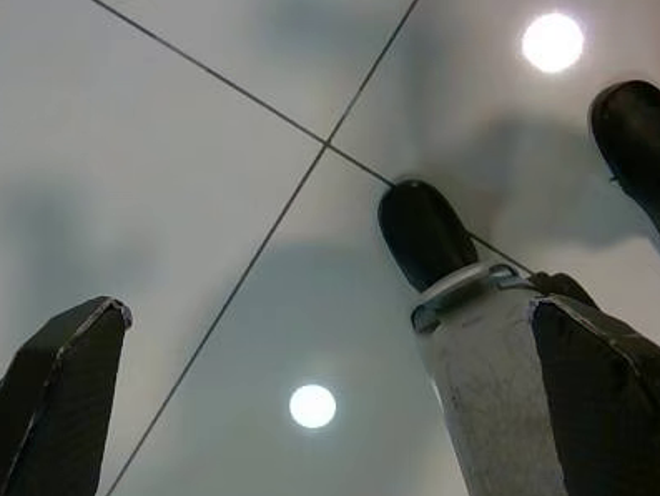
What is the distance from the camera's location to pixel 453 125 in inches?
24.31

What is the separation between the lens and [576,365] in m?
0.099

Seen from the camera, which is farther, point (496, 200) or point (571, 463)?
point (496, 200)

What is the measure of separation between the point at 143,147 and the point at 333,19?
211 mm

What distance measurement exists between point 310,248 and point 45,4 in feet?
1.110

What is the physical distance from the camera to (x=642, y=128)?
593 mm

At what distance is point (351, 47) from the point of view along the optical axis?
60.7 cm

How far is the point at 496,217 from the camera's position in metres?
0.631

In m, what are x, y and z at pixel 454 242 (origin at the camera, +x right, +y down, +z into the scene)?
(0.108, -0.005, 0.600)

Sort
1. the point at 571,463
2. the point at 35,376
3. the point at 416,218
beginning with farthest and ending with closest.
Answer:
the point at 416,218
the point at 571,463
the point at 35,376

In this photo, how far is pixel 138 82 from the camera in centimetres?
62.1

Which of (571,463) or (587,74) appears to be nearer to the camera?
(571,463)

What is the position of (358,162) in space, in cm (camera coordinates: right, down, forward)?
(2.5, -7.8, 62.4)

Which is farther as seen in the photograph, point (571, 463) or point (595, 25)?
point (595, 25)

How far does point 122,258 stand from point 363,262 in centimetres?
23.5

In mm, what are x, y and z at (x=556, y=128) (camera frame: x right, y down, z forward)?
(201, -106, 619)

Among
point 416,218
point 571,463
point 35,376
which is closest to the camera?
point 35,376

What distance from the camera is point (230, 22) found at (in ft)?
1.990

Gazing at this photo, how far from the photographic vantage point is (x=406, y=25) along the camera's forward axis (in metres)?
0.605

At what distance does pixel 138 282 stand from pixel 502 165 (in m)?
0.361

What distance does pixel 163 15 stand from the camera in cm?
60.8

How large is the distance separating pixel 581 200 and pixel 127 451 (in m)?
0.508

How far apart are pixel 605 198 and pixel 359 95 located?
24.1cm
